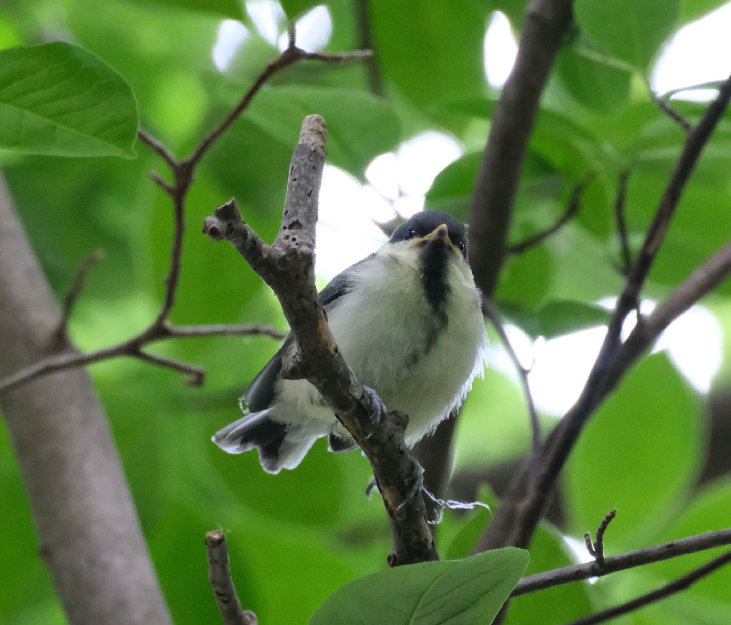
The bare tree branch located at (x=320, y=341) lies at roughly 0.26 m from the camera.
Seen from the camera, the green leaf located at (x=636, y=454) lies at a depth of 0.36 m.
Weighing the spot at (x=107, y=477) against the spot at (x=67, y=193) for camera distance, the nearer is the spot at (x=107, y=477).
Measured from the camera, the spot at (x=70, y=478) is 0.37 m away.
